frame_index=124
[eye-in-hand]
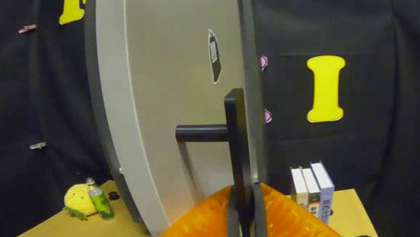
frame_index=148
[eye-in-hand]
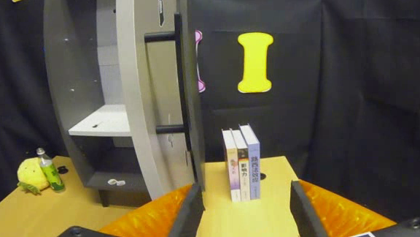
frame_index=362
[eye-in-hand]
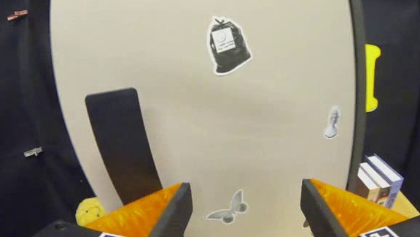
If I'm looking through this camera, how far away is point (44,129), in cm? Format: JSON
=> {"answer_cm": 91.3}
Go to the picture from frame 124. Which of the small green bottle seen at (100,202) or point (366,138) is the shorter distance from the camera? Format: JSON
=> {"answer": "small green bottle seen at (100,202)"}
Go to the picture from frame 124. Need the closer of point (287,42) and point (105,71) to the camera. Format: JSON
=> {"answer": "point (105,71)"}
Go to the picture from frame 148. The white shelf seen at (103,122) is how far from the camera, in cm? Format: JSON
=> {"answer_cm": 66.9}
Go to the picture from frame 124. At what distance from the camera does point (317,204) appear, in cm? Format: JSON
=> {"answer_cm": 55.8}
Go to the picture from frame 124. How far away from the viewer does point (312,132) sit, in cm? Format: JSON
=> {"answer_cm": 95.9}
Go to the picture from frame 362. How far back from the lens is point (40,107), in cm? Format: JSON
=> {"answer_cm": 88.9}
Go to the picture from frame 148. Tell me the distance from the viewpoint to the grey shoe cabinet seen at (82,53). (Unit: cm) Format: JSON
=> {"answer_cm": 67.5}
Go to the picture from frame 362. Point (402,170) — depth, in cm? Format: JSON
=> {"answer_cm": 93.0}
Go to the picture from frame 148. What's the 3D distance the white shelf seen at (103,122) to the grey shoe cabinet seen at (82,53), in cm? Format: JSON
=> {"answer_cm": 26.8}
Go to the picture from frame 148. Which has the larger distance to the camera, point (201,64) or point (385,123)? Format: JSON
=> {"answer": "point (201,64)"}
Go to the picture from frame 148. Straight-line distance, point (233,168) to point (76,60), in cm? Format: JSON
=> {"answer_cm": 61.3}
